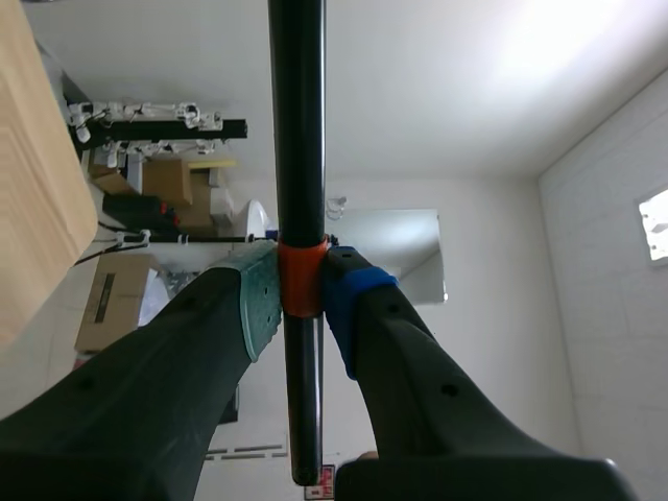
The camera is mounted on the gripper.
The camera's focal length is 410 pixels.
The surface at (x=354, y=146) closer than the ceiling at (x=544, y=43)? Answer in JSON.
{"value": false}
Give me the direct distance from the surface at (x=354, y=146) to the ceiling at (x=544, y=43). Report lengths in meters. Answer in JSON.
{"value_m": 1.085}
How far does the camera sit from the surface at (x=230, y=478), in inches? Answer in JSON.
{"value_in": 91.0}
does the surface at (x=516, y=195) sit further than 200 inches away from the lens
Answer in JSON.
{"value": false}
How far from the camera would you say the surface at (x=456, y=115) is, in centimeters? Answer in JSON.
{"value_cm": 212.0}
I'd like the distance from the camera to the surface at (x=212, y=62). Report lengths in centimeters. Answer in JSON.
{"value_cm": 164.5}
